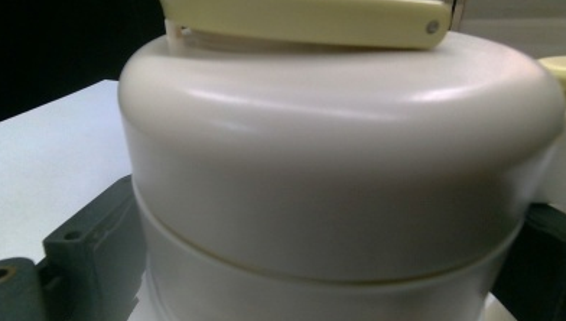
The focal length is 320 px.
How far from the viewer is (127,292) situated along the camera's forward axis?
70 millimetres

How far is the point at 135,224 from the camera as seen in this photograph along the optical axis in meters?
0.07

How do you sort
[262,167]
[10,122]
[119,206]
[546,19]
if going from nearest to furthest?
[262,167] < [119,206] < [10,122] < [546,19]

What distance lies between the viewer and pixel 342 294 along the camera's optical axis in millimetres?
57

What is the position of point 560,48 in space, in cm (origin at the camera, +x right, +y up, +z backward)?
(92.2, 37.2, -106.1)

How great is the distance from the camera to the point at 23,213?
234mm

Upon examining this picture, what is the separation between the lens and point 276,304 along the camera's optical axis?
0.198ft

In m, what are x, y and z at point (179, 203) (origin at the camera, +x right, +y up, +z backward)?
(-0.019, -0.008, -0.056)

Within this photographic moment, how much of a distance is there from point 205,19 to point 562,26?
139.5 centimetres

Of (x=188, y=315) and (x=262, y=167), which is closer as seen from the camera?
(x=262, y=167)

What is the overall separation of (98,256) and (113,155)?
273 mm

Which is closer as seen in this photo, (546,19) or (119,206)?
(119,206)

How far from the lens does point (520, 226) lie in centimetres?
6.6

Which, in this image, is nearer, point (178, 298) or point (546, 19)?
point (178, 298)

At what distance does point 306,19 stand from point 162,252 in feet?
0.18

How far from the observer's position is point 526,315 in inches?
2.80

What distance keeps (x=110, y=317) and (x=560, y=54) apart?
144.6 cm

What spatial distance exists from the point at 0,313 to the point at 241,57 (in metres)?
0.06

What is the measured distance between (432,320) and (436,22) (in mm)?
60

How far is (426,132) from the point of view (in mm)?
48

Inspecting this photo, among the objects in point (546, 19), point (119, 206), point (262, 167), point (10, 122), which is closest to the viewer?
point (262, 167)

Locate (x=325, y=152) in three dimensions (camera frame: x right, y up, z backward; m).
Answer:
(0.006, 0.001, -0.047)

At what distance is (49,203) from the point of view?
242 millimetres
